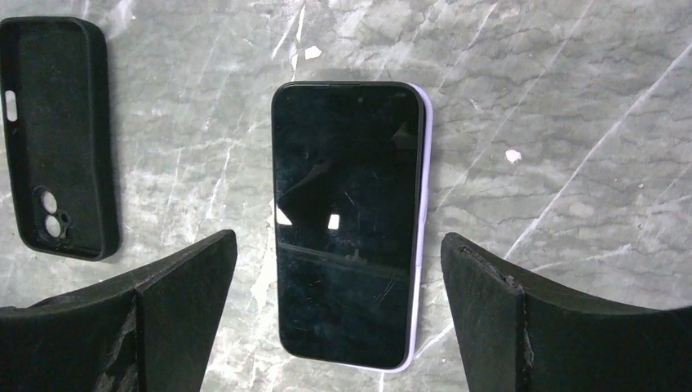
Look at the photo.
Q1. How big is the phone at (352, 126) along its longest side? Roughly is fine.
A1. 6 in.

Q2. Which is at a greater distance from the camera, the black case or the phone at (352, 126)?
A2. The black case.

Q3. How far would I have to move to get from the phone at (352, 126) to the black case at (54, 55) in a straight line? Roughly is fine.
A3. 8 in.

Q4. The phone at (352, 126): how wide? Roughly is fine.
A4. 3 in.

